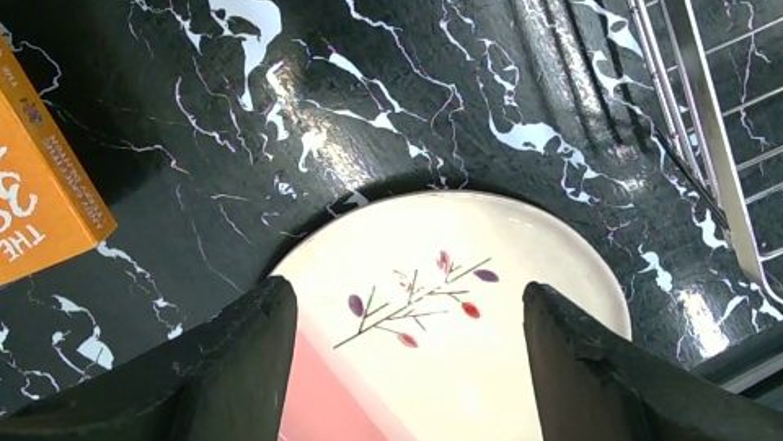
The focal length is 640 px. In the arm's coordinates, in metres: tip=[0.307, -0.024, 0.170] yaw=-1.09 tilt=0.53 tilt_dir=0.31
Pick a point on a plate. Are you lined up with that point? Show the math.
Plate: at (411, 428)
Where the gripper would land: (382, 137)
Offset right in the picture ≈ 0.015 m
Offset up in the picture ≈ -0.164 m
Picture right, in the arm's axes = (cos(yaw), sin(yaw)) = (cos(-1.09), sin(-1.09)) = (0.462, -0.887)
Picture up, in the arm's axes = (-sin(yaw), cos(yaw)) = (0.887, 0.462)
Move = offset right · picture right + offset up · picture up = 0.015 · (0.462, -0.887) + (-0.164) · (0.887, 0.462) = (-0.139, -0.089) m
Goal = tip + move = (0.307, -0.024) + (-0.139, -0.089) = (0.168, -0.113) m
Length of the move = √((-0.139)² + (-0.089)²) = 0.165 m
Lined up (within 0.02 m)? 0.165 ≥ 0.02, so no
